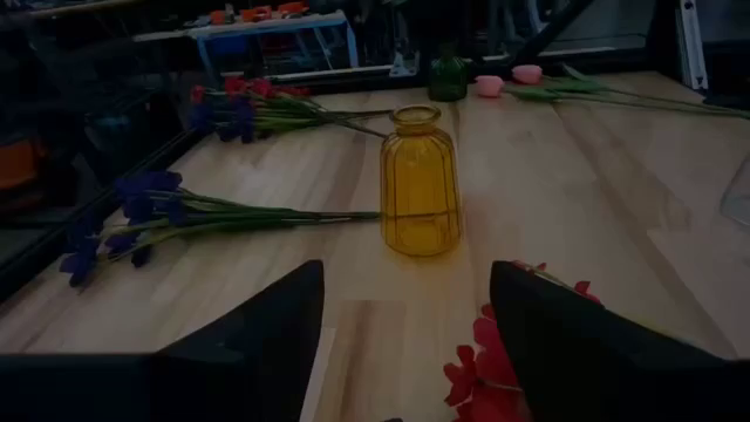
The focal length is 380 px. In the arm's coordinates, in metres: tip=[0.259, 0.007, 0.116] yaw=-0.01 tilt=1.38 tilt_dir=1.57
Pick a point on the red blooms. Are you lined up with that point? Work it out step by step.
Red blooms: pixel (486, 369)
Where the gripper would land if it went straight down: below the image
Gap right in the image ≈ 0.040 m
Gap up in the image ≈ 0.056 m
Image right, in the arm's axes = (cos(yaw), sin(yaw)) = (cos(-0.01), sin(-0.01)) = (1.000, -0.010)
Image up, in the arm's axes = (-sin(yaw), cos(yaw)) = (0.010, 1.000)
Move = gap right * image right + gap up * image up = 0.040 * (1.000, -0.010) + 0.056 * (0.010, 1.000) = (0.041, 0.056) m
Target = tip + move = (0.259, 0.007) + (0.041, 0.056) = (0.300, 0.063) m
Distance to move = sqrt(0.041^2 + 0.056^2) = 0.069 m
Lined up (within 0.02 m)? 0.069 >= 0.02, so no
